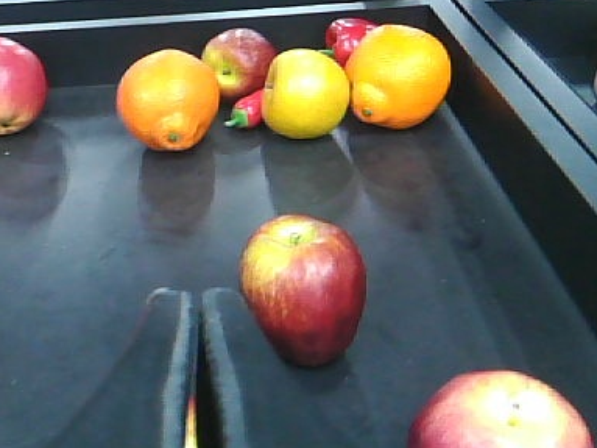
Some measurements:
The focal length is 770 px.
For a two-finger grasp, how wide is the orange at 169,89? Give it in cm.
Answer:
9.2 cm
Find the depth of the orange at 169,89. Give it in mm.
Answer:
684 mm
